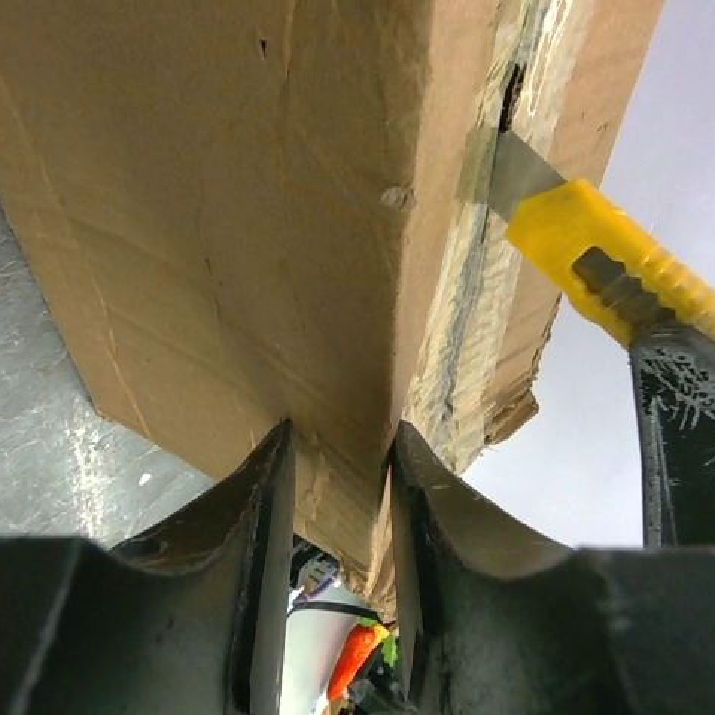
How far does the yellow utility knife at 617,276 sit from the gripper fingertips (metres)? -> About 0.074 metres from the yellow utility knife at 617,276.
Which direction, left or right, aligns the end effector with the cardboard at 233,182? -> left
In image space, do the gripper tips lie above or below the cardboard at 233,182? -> In the 2D image, the gripper tips are below the cardboard at 233,182.
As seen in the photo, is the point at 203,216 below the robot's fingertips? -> No.
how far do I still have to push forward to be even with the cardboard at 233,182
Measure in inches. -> Something like 0.3 inches.
